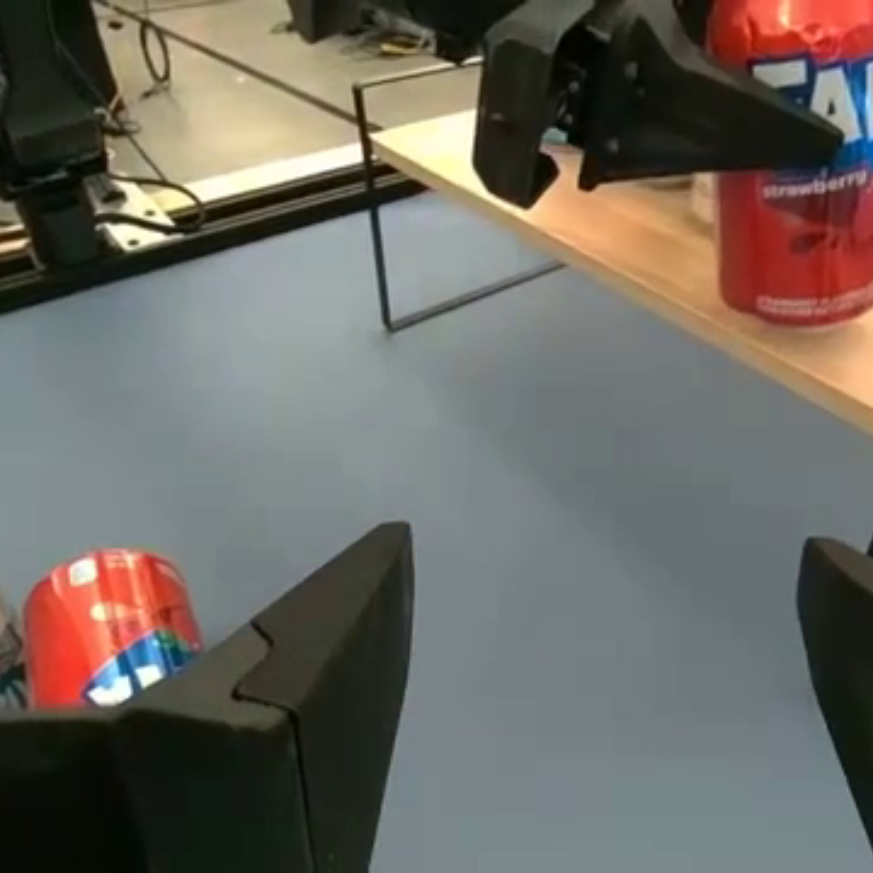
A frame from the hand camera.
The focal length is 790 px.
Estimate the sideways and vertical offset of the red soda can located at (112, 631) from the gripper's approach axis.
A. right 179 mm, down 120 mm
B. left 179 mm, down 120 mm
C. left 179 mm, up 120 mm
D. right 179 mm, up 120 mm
B.
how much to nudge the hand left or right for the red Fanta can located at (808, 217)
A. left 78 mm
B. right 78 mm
B.
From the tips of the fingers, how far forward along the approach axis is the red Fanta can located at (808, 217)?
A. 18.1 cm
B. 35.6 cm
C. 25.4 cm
A.
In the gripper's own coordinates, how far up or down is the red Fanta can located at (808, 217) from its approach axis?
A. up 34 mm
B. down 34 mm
A.
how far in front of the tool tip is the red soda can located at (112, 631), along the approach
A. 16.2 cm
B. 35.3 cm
A.
